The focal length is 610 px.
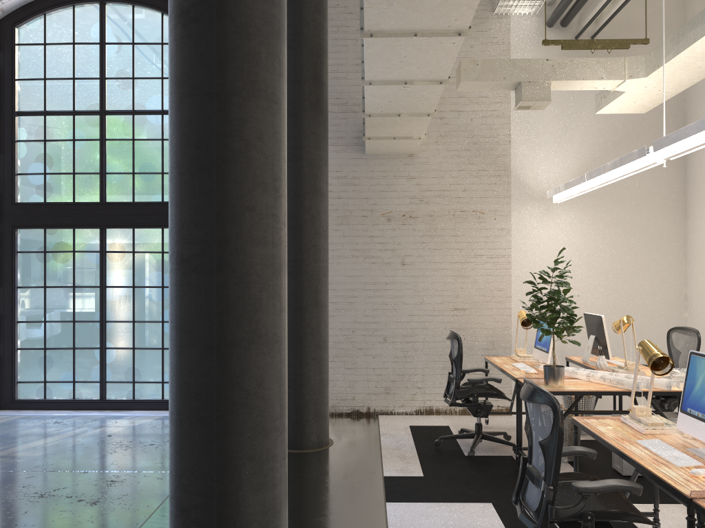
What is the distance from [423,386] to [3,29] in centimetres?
661

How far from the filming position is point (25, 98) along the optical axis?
7.45m

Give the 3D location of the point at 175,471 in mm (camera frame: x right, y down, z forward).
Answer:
(-757, 849, 2607)

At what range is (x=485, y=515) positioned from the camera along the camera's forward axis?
4059mm

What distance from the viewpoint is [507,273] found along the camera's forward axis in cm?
699

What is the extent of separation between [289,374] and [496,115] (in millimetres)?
3794

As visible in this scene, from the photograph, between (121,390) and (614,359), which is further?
(121,390)

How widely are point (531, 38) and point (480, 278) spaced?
282 centimetres

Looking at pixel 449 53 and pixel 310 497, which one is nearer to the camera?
pixel 449 53

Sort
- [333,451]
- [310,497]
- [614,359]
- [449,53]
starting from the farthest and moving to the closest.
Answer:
[614,359]
[333,451]
[310,497]
[449,53]

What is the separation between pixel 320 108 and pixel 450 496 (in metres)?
3.57

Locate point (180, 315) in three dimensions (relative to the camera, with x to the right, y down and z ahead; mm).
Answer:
(-729, 180, 2582)

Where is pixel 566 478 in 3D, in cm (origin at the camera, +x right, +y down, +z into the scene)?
(113, 109, 322)

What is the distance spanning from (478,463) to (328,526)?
1.79m

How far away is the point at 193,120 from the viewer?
255 centimetres

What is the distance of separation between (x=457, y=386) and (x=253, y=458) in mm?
3169

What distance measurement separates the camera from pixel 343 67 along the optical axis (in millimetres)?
7045

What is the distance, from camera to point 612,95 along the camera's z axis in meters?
5.24

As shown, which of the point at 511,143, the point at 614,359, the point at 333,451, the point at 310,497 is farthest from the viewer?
the point at 511,143

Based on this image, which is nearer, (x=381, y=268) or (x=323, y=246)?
(x=323, y=246)

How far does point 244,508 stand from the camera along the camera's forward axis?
2545 mm

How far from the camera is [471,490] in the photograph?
179 inches

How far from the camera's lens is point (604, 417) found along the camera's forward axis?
3.75 meters
